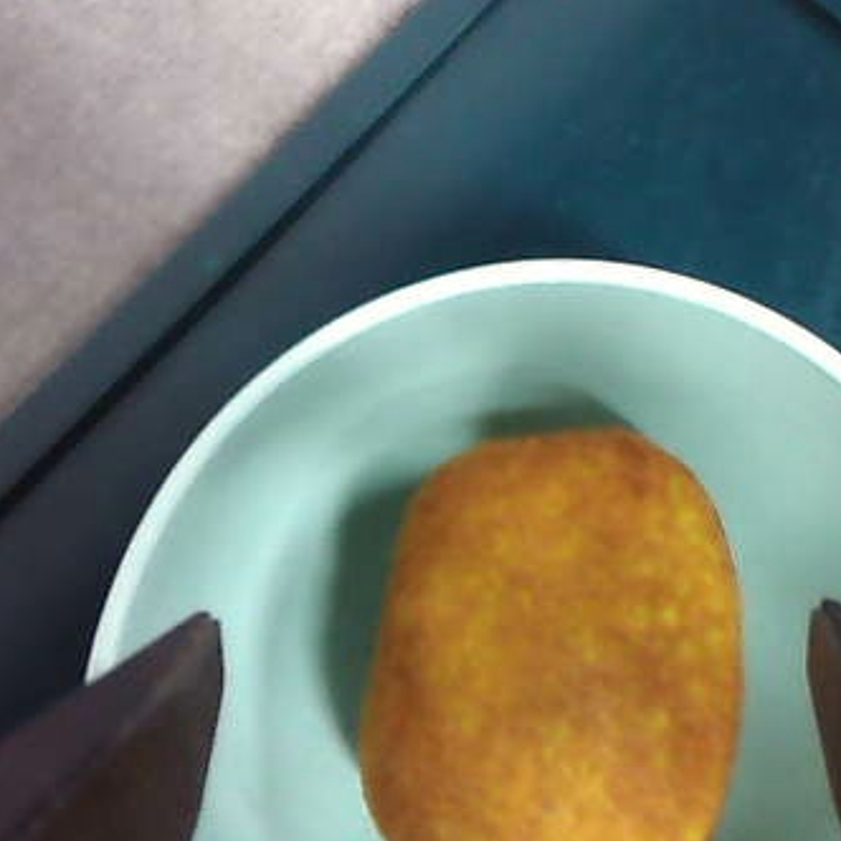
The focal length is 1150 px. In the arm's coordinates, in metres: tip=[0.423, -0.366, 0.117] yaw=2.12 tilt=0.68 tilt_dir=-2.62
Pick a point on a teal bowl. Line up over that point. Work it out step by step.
Teal bowl: pixel (201, 518)
Spot straight below the gripper: (522, 662)
Offset right in the picture: about -0.043 m
Offset up in the picture: about 0.018 m
Picture right, in the arm's axes = (cos(yaw), sin(yaw)) = (cos(2.12), sin(2.12)) = (-0.522, 0.853)
Picture up, in the arm's axes = (-sin(yaw), cos(yaw)) = (-0.853, -0.522)
Move = offset right * picture right + offset up * picture up = -0.043 * (-0.522, 0.853) + 0.018 * (-0.853, -0.522) = (0.007, -0.046) m
Target = tip + move = (0.423, -0.366) + (0.007, -0.046) = (0.430, -0.412) m
Length of the move = sqrt(0.007^2 + (-0.046)^2) = 0.047 m
Lined up before moving (within 0.02 m)? 0.047 >= 0.02, so no
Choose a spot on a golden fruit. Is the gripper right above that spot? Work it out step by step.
Golden fruit: pixel (553, 675)
Spot straight below the gripper: (522, 662)
Offset right in the picture: about 0.005 m
Offset up in the picture: about -0.002 m
Picture right, in the arm's axes = (cos(yaw), sin(yaw)) = (cos(2.12), sin(2.12)) = (-0.522, 0.853)
Picture up, in the arm's axes = (-sin(yaw), cos(yaw)) = (-0.853, -0.522)
Move = offset right * picture right + offset up * picture up = 0.005 * (-0.522, 0.853) + (-0.002) * (-0.853, -0.522) = (-0.001, 0.005) m
Target = tip + move = (0.423, -0.366) + (-0.001, 0.005) = (0.422, -0.361) m
Length of the move = sqrt((-0.001)^2 + 0.005^2) = 0.005 m
Lined up (within 0.02 m)? 0.005 < 0.02, so yes
